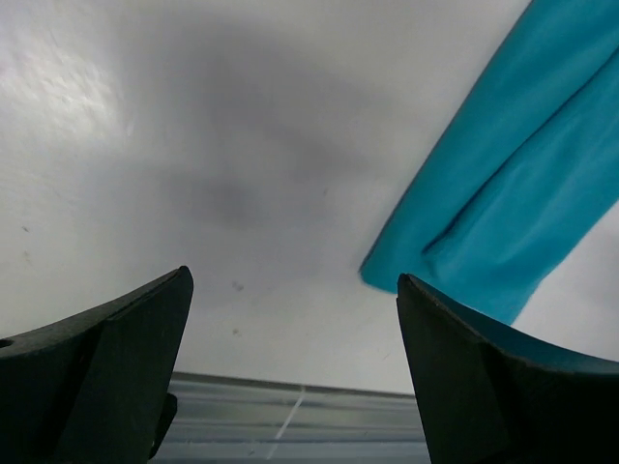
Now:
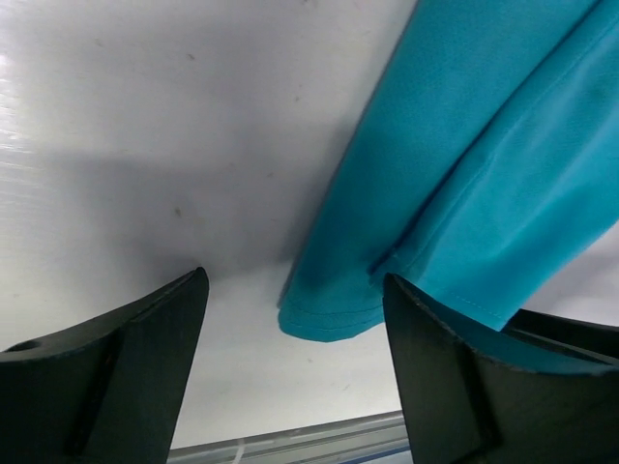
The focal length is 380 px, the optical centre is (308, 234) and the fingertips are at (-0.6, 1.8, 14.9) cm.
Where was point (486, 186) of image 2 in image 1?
[497, 208]
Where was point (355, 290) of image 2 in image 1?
[411, 263]
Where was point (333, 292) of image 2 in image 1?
[396, 264]
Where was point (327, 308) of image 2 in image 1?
[391, 275]
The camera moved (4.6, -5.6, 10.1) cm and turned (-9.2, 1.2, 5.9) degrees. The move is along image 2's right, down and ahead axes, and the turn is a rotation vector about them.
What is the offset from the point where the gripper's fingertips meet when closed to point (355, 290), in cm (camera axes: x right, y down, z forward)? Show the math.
Match in image 1: (411, 263)
Lens distortion: small
With the camera's turn undone = (411, 263) rotated by (9.2, -1.2, -5.9) degrees = (402, 192)
Parallax in y = 192 - 290 = -98 px
Pixels from centre = 192 - 234 = -42 px
Depth = (focal length · move down - pixels from centre · move ahead) / parallax = (380 · (-5.6) - (-42) · 10.1) / (-98) = (-2128 - (-424.2)) / (-98) = -1703.8 / (-98) = 17.4 cm
Right of the camera = (x - centre x) · depth / focal length = (355 - 308) · 17.4 / 380 = 2.2 cm
Down from the camera = (y - centre y) · depth / focal length = (290 - 234) · 17.4 / 380 = 2.6 cm
From the fingertips = (right, down, depth) - fingertips = (2.2, 2.6, 17.4) - (-0.6, 1.8, 14.9) = (2.8, 0.8, 2.5) cm
Would the fingertips close on that exact spot? no
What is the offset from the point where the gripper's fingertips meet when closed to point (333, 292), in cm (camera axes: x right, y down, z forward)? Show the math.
Match in image 1: (396, 264)
Lens distortion: small
With the camera's turn undone = (396, 264) rotated by (9.2, -1.2, -5.9) degrees = (387, 194)
Parallax in y = 194 - 292 = -98 px
Pixels from centre = 194 - 234 = -40 px
Depth = (focal length · move down - pixels from centre · move ahead) / parallax = (380 · (-5.6) - (-40) · 10.1) / (-98) = (-2128 - (-404)) / (-98) = -1724 / (-98) = 17.6 cm
Right of the camera = (x - centre x) · depth / focal length = (333 - 308) · 17.6 / 380 = 1.2 cm
Down from the camera = (y - centre y) · depth / focal length = (292 - 234) · 17.6 / 380 = 2.7 cm
From the fingertips = (right, down, depth) - fingertips = (1.2, 2.7, 17.6) - (-0.6, 1.8, 14.9) = (1.8, 0.9, 2.7) cm
Would the fingertips close on that exact spot? no
